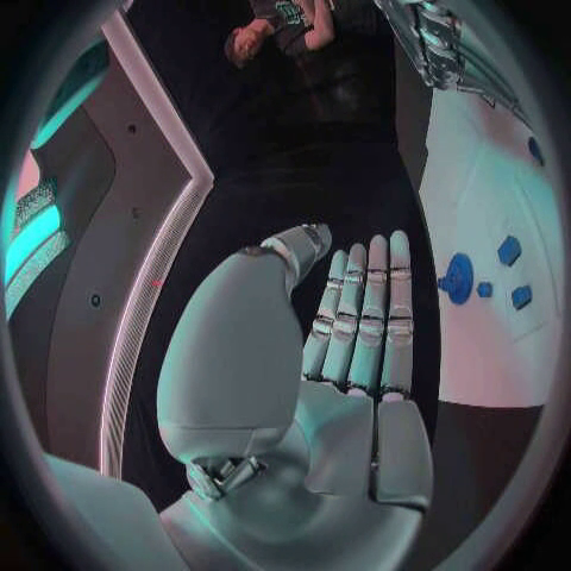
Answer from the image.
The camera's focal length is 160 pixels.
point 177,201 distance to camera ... 1.24m.
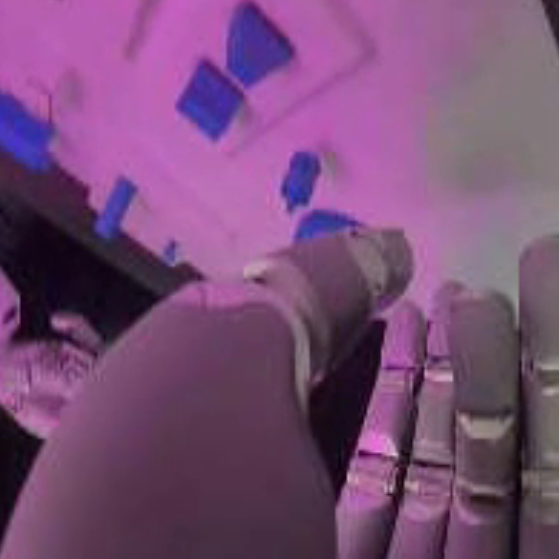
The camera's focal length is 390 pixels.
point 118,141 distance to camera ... 0.25m.
